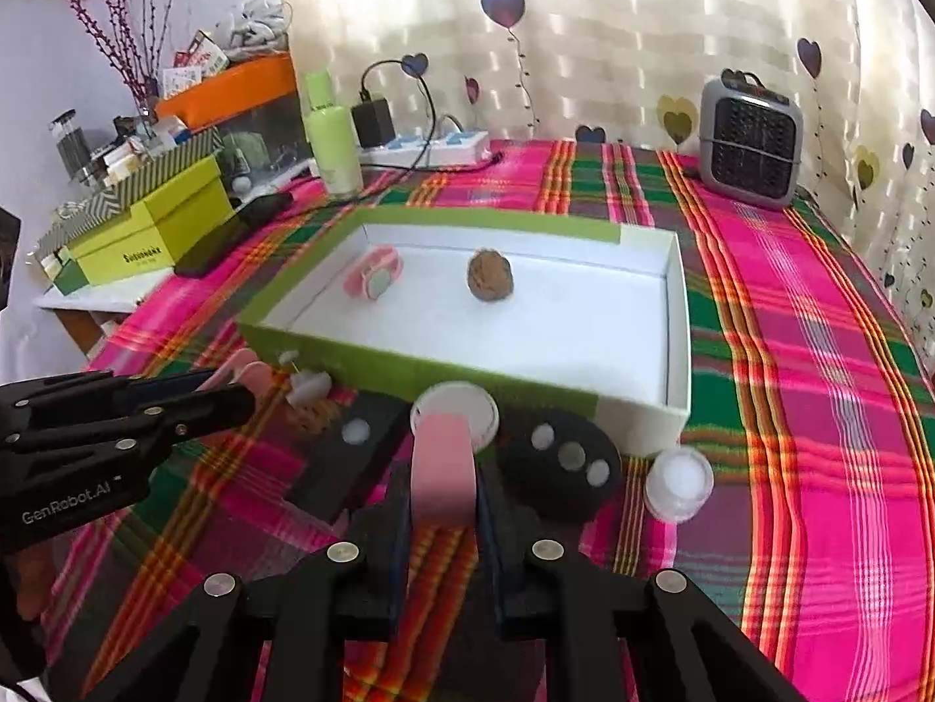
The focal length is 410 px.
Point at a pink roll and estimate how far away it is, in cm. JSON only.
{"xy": [443, 487], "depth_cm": 10.6}
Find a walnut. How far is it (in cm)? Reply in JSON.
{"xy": [491, 282], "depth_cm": 23.2}
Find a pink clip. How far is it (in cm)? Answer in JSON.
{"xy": [377, 270], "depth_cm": 26.6}
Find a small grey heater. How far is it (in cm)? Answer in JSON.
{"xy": [735, 139], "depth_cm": 27.4}
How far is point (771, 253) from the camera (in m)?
0.25
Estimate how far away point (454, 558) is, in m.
0.14
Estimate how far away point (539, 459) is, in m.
0.15
